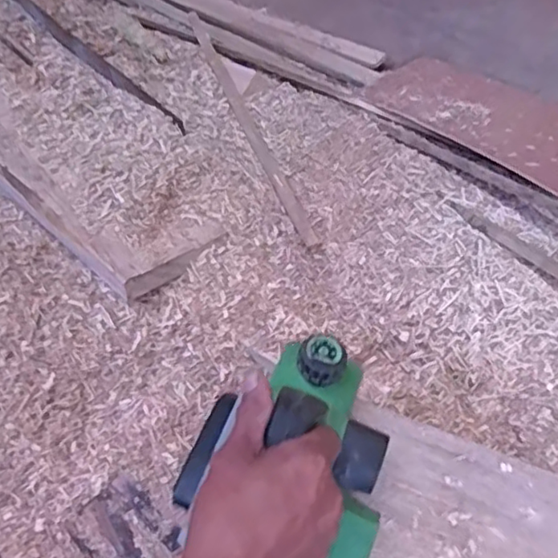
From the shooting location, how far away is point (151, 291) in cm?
73.6

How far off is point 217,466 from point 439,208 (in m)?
0.511

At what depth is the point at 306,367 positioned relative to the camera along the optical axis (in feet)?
1.676

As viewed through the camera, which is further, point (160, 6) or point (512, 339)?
point (160, 6)

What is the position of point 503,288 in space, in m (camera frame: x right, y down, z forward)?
(0.263, 0.011, 0.734)

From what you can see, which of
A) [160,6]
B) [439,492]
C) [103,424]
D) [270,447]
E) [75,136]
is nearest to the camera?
[270,447]

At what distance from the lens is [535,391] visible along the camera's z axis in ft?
2.280

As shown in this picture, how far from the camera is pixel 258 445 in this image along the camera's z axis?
1.314 feet

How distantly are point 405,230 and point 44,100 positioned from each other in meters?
0.547

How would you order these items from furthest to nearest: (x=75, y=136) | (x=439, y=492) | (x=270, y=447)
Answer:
(x=75, y=136), (x=439, y=492), (x=270, y=447)

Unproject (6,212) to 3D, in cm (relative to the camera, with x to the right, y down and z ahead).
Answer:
(-38.3, -9.4, 87.2)

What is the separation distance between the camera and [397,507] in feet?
1.760

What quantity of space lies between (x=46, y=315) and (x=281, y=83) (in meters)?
0.529

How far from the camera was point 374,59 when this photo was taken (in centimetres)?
106.1

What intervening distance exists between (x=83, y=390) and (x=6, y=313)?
0.133 m

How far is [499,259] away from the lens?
0.745 meters

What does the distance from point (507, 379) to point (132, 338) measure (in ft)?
1.423

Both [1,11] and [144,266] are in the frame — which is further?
[1,11]

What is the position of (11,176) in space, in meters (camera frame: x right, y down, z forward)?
(-0.346, -0.133, 0.805)

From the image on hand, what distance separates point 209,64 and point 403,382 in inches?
24.24

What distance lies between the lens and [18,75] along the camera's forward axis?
3.172 ft

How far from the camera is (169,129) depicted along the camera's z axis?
0.861 m
